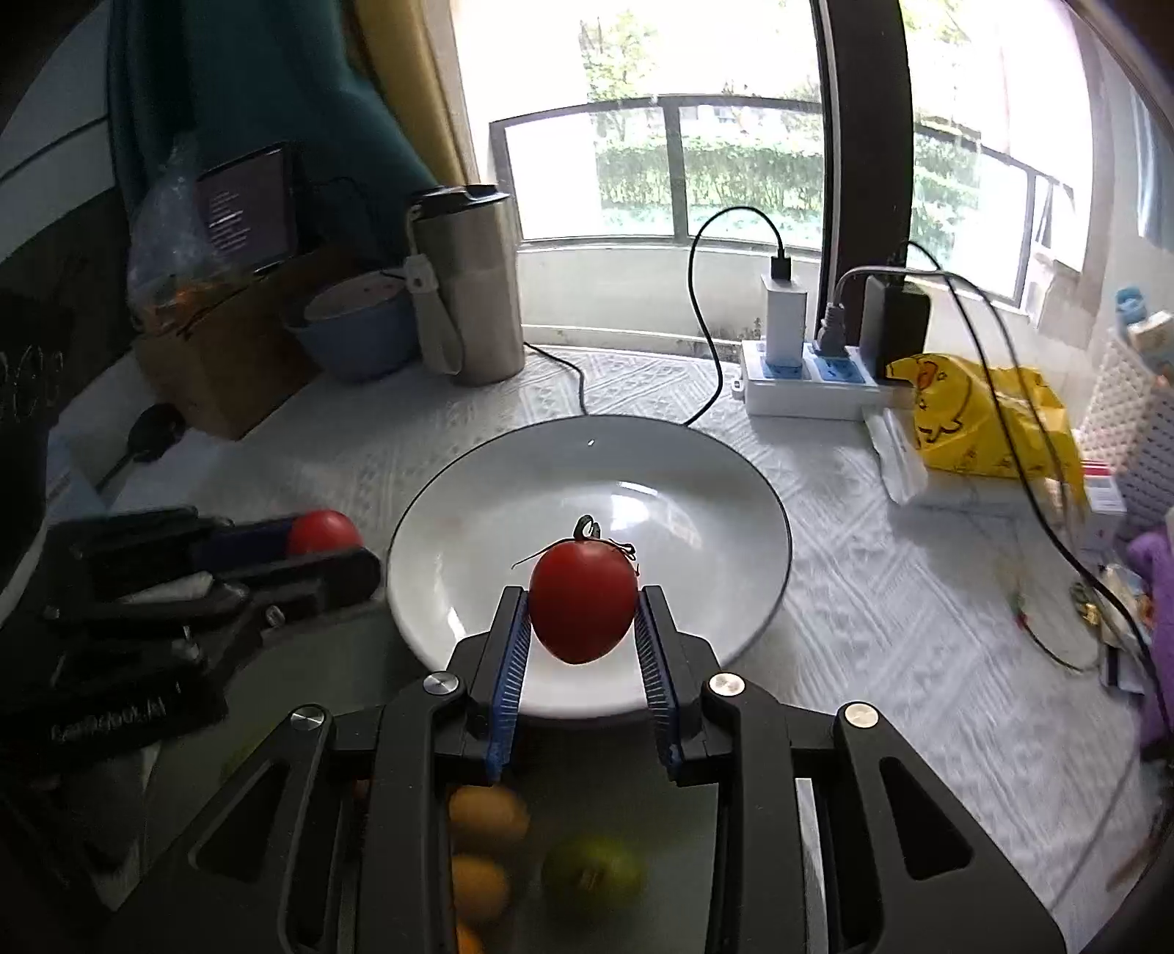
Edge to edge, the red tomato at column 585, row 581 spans 3 cm.
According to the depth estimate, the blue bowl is 35 cm from the camera.
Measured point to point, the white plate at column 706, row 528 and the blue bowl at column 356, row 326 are 34 cm apart.
